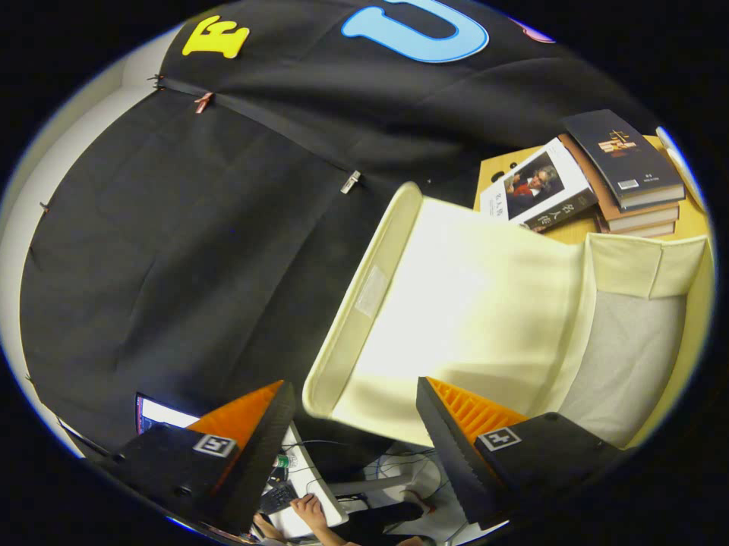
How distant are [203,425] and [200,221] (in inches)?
30.25

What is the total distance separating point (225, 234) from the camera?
684 mm

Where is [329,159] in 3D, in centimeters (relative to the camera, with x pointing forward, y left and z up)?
(84.4, 12.6, 49.2)

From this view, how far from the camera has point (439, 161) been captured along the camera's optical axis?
760 mm

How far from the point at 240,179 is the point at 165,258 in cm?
38.1

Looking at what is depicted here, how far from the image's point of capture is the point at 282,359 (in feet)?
2.42

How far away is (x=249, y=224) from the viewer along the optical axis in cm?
72.1

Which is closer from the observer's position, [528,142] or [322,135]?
[528,142]

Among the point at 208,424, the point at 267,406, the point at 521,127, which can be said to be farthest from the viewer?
the point at 521,127

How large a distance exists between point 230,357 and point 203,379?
0.14 metres

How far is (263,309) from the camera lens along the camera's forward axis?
0.73 meters

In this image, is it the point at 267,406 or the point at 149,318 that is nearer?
the point at 267,406

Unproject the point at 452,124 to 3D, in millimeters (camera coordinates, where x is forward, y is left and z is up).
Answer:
(589, -268, 515)

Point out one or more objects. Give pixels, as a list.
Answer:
- keyboard (277, 499)
- cream storage box (631, 356)
- wooden table (571, 228)

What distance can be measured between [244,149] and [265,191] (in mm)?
214

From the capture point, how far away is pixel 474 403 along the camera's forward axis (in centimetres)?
10.0

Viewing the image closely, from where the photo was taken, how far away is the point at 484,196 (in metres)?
0.56

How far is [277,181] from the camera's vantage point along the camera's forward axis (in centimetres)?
76.5
